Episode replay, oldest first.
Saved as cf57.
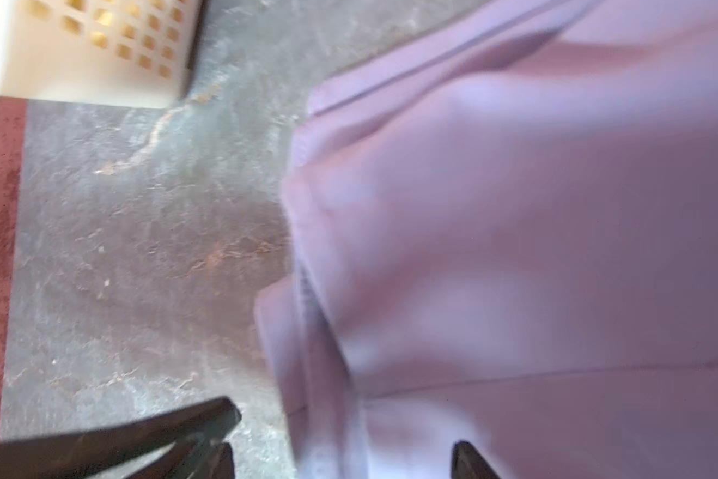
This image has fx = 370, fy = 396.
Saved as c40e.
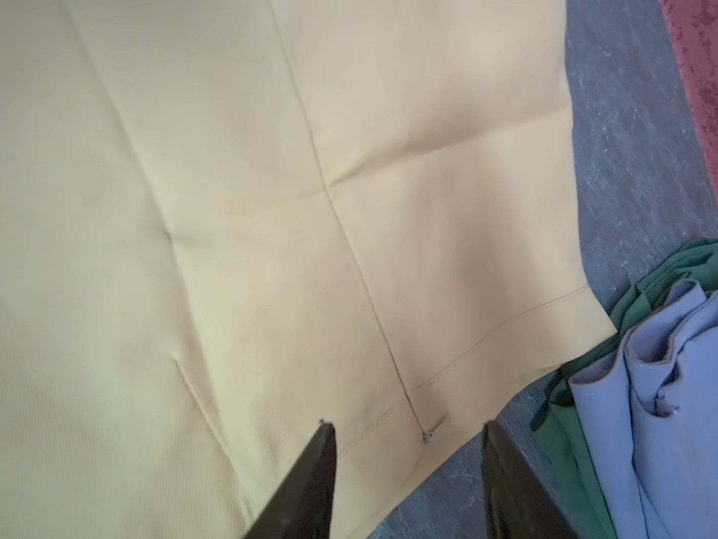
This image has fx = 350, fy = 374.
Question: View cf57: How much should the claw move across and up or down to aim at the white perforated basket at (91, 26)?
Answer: 124 millimeters left and 104 millimeters up

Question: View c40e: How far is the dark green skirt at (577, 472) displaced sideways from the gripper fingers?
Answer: 124 millimeters right

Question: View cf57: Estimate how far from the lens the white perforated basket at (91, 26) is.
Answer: about 182 millimeters

